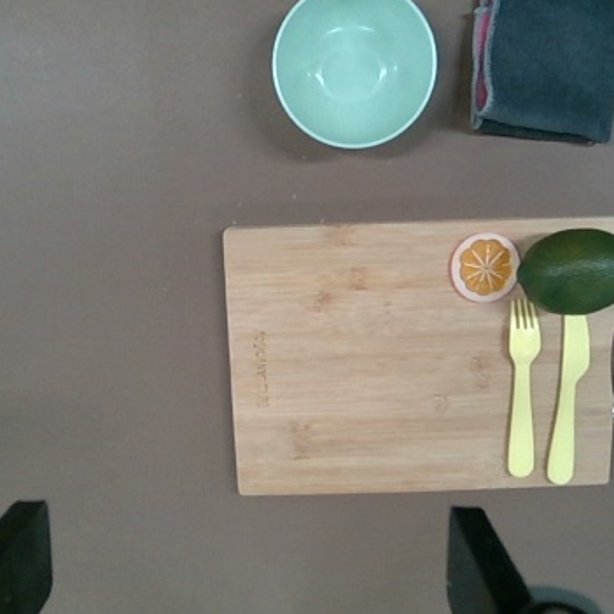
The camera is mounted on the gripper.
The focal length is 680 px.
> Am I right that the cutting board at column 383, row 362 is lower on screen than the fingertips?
No.
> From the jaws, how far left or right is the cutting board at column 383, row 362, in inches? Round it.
Something like 3 in to the right.
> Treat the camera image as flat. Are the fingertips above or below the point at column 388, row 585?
In the camera image, the fingertips are above the point at column 388, row 585.
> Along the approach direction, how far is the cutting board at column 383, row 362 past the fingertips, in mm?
405 mm forward.
